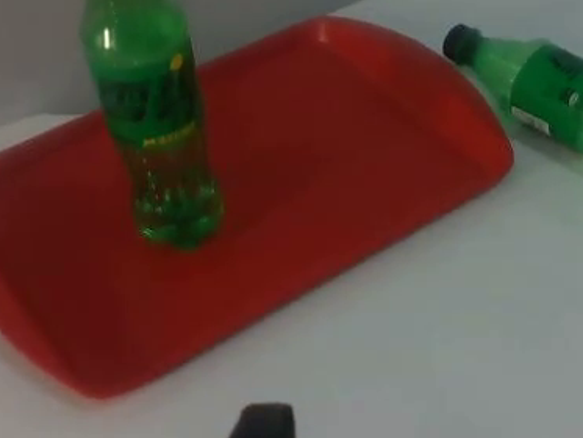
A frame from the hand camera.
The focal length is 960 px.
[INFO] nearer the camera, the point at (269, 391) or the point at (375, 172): the point at (269, 391)
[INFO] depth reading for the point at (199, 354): 594 millimeters
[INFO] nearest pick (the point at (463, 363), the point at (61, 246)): the point at (463, 363)
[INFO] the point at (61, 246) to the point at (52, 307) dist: 58 millimeters
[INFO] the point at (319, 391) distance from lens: 566 millimeters
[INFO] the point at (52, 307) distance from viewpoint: 625 millimeters
